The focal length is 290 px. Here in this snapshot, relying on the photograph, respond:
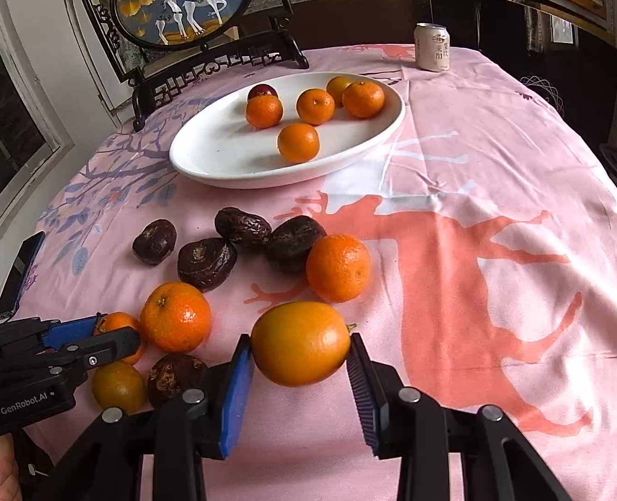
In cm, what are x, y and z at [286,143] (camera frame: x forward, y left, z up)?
(23.0, 1.8, 9.0)

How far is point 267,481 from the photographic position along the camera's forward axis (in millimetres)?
99

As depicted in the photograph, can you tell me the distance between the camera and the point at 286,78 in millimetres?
358

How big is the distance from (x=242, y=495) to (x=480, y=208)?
23.1 cm

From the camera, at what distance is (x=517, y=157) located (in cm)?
21.4

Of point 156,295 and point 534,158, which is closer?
point 156,295

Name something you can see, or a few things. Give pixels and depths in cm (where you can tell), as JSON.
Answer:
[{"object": "phone", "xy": [21, 272]}, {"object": "dark red plum", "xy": [262, 91], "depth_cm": 32.4}, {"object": "white plate", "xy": [213, 152], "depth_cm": 29.8}, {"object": "yellow-orange fruit", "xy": [297, 332], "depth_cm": 10.1}, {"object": "drink can", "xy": [432, 47], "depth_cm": 36.5}, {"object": "framed deer screen", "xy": [181, 4]}]

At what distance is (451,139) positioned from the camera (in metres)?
0.248

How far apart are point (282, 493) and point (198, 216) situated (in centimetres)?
22.1

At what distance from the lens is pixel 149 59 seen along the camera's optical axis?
120.8 cm

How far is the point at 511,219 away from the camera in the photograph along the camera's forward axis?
0.546 feet

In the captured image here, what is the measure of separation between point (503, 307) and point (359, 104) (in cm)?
23.6

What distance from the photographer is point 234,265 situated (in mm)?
196

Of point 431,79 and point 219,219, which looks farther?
point 431,79

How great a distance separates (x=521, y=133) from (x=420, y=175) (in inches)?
6.58

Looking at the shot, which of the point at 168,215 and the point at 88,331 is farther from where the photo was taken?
the point at 168,215

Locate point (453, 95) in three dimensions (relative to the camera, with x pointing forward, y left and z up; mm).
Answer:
(311, -196, 215)

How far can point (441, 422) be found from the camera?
59mm
